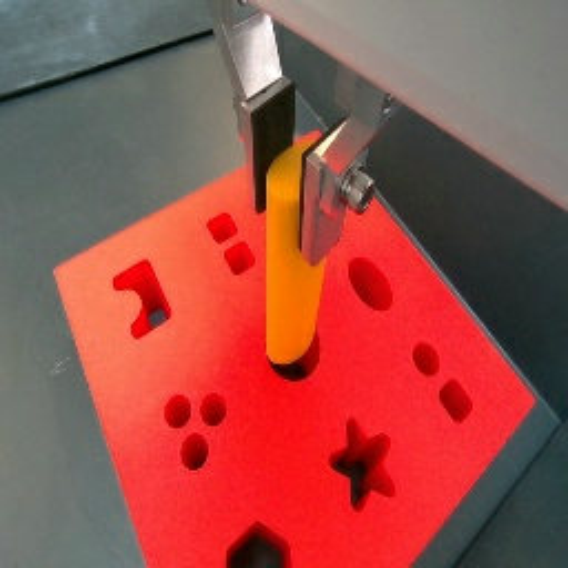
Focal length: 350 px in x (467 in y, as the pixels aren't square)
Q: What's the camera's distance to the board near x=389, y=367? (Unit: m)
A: approx. 0.221 m
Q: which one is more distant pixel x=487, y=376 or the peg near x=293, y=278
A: pixel x=487, y=376
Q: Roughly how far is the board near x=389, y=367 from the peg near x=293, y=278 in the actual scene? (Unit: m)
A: approx. 0.092 m
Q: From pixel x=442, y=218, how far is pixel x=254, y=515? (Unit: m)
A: approx. 0.246 m
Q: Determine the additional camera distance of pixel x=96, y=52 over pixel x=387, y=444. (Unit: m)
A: approx. 0.196 m
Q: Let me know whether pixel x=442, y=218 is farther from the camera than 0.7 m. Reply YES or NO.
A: NO
